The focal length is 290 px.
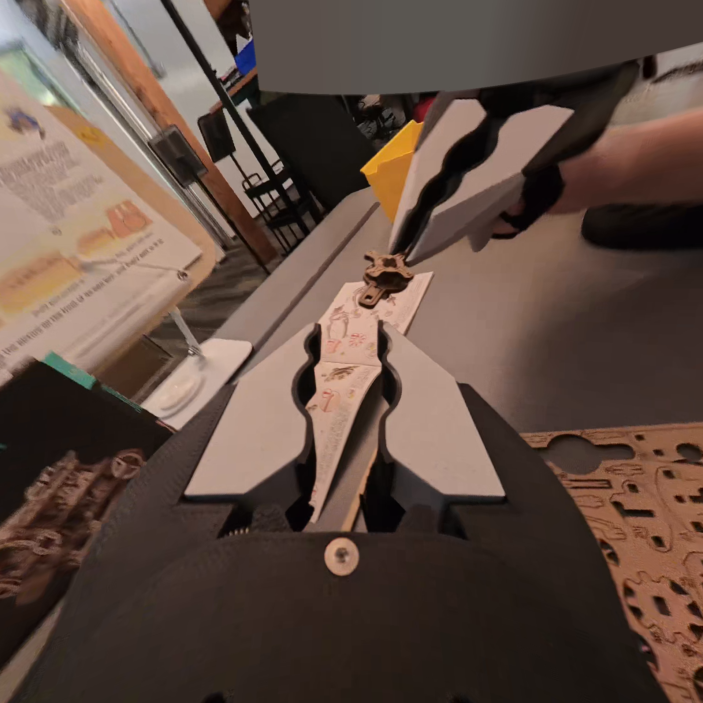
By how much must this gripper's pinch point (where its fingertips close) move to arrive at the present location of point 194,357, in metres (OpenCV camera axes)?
(-0.268, 0.024, 0.352)

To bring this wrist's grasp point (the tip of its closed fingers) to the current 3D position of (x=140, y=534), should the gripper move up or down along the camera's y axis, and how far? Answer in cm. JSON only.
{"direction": "down", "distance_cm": 5.0}

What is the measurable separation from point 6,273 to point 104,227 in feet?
0.315

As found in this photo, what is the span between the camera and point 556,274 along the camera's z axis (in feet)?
0.916

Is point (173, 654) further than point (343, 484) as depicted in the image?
No

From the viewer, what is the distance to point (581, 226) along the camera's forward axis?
11.70 inches

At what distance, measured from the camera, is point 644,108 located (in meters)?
0.433

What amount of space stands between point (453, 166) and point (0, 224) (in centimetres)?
40.8

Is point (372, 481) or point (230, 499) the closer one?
point (230, 499)

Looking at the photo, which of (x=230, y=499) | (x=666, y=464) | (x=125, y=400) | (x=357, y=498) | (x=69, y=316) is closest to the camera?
(x=230, y=499)

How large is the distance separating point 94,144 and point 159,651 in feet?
1.589

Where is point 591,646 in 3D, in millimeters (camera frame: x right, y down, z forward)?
(35, 43, 43)

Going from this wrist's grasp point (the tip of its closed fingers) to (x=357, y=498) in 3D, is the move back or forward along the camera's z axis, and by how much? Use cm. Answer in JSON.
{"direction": "forward", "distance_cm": 6.1}

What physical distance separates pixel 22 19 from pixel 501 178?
15.443 feet

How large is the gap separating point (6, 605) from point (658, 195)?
0.552 meters

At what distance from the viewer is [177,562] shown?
50 mm

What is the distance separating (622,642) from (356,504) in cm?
18.4

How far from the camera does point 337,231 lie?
25.41 inches

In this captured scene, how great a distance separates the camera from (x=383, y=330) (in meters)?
0.125

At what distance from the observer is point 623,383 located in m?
0.190

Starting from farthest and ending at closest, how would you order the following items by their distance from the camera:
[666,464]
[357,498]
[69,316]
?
[69,316] → [357,498] → [666,464]

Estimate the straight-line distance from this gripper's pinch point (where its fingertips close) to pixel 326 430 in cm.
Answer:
13.7

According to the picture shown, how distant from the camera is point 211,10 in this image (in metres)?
4.239

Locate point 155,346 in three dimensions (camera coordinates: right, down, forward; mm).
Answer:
(-1635, -41, 2459)

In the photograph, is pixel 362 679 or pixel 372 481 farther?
pixel 372 481

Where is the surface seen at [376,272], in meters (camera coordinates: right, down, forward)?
(0.013, -0.039, 0.148)

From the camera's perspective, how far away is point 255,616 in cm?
4.4
